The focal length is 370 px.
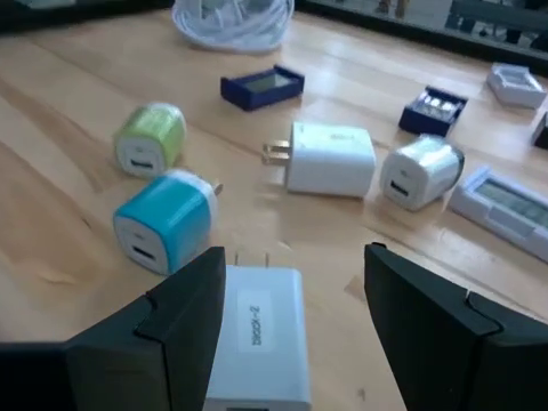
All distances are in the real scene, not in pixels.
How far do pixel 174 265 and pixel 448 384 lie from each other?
0.361 feet

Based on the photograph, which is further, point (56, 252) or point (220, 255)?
point (56, 252)

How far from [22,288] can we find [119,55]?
27.1 cm

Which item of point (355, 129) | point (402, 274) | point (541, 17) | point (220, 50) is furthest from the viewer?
point (541, 17)

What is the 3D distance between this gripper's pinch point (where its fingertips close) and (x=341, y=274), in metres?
0.062

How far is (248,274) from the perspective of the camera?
0.130 metres

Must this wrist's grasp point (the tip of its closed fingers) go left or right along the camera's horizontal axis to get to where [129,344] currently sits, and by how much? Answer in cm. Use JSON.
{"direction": "left", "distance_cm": 3.1}

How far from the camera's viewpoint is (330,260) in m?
0.172

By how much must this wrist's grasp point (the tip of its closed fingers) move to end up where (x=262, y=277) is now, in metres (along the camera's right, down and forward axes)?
(-0.013, 0.007, 0.020)

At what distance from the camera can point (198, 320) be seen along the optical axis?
7.6 centimetres

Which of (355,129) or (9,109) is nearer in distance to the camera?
(355,129)

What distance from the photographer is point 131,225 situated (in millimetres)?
143

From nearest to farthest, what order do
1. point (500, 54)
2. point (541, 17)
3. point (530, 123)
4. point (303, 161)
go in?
point (303, 161) → point (530, 123) → point (500, 54) → point (541, 17)

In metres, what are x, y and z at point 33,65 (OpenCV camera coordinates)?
(-0.206, -0.120, 0.312)

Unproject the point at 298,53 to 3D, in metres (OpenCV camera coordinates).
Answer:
(0.026, -0.163, 0.397)

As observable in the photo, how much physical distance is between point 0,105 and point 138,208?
0.189 metres

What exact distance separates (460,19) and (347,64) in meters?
2.700

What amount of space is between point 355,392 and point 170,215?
0.093 meters

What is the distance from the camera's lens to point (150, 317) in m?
0.065

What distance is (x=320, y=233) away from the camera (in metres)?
0.185

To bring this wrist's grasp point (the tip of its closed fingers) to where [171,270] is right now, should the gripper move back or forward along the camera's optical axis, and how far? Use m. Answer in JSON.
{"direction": "forward", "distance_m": 0.042}

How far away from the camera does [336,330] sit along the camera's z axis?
145 mm

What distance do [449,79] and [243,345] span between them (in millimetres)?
369

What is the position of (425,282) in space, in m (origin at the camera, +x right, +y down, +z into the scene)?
(0.032, 0.016, 0.080)

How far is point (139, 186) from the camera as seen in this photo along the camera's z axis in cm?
19.9

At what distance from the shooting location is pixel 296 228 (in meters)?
0.187

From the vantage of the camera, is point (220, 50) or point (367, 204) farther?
point (220, 50)
